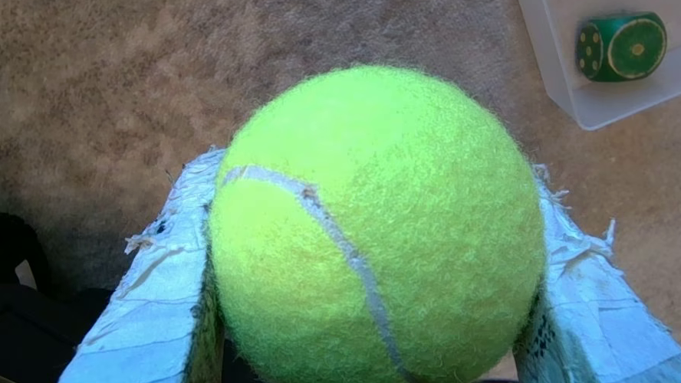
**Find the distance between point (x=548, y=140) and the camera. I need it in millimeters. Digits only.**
467

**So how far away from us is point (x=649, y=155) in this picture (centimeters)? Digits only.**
47.5

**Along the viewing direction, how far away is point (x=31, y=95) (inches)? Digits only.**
17.4

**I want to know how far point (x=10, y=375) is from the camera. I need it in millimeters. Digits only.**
268

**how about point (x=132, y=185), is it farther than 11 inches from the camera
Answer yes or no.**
yes

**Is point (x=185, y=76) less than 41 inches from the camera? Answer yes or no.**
yes

